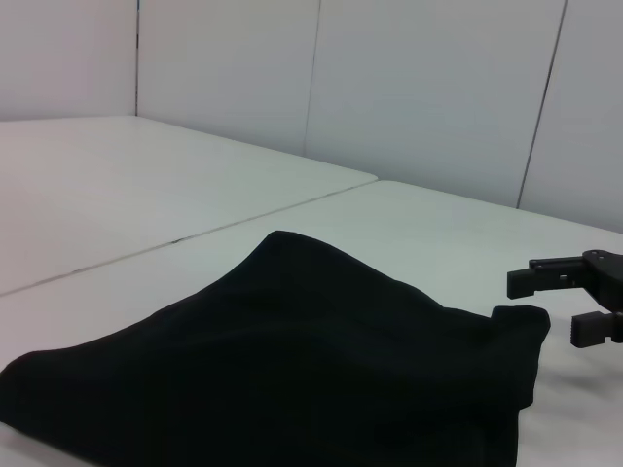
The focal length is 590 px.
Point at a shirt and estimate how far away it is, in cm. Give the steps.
Pixel: (293, 370)
Opposite edges: (61, 348), (540, 348)
Size in pixels = 540 − 61 = 479 px
True size ≈ 30.3 cm
Distance from the camera = focal length × true size ÷ size in pixels = 590 × 30.3 ÷ 479 = 37.3 cm
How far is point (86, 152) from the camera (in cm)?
85.0
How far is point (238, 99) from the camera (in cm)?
106.2
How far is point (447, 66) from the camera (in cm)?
88.3
